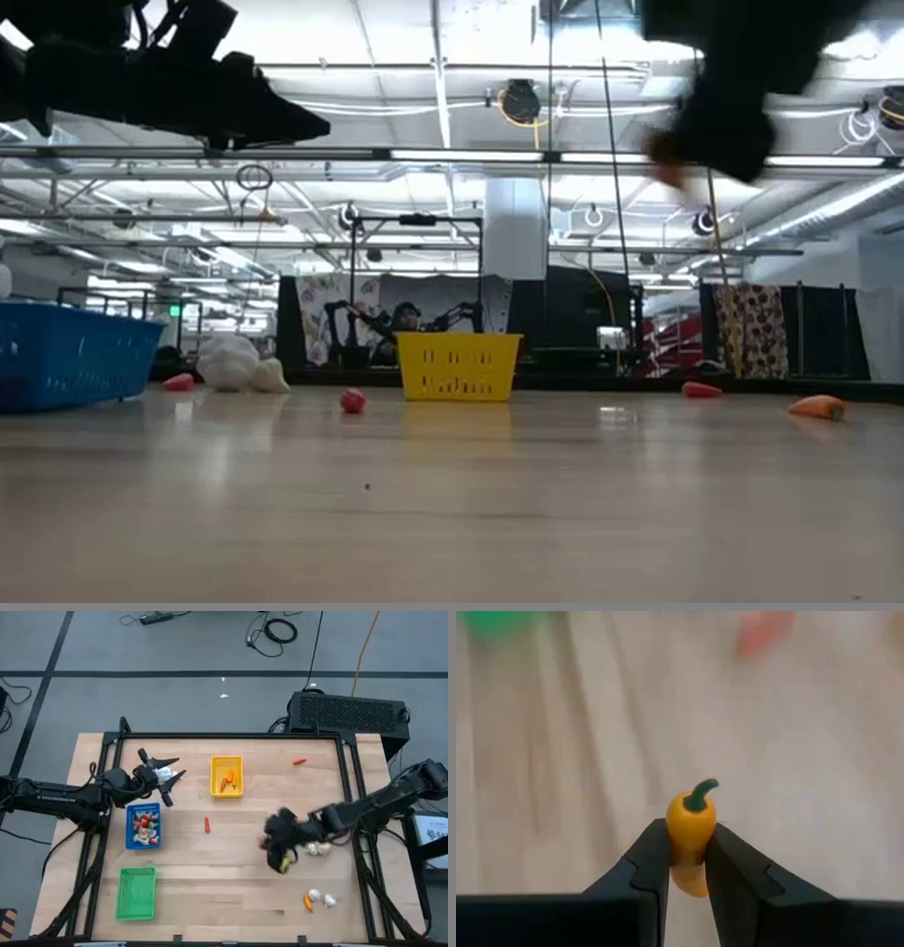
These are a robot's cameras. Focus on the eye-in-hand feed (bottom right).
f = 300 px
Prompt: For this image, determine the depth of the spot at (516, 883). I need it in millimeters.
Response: Around 255 mm.

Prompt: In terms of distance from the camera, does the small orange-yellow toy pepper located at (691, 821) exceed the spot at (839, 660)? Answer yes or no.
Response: No.

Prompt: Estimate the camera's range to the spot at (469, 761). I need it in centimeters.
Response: Around 30.8 cm.

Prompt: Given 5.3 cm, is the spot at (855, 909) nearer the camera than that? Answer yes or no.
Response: Yes.

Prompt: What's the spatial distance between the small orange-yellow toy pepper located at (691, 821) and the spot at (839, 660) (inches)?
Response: Around 9.0 in.

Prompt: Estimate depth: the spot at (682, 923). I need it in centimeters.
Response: Around 21.8 cm.

